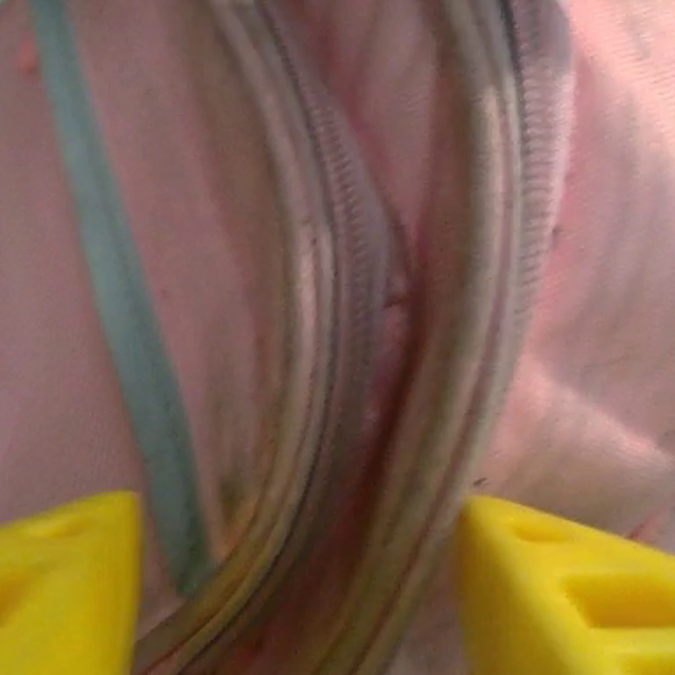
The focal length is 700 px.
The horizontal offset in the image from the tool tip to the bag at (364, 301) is 0.4 inches right.
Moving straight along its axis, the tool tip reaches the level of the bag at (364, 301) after 0.5 inches.
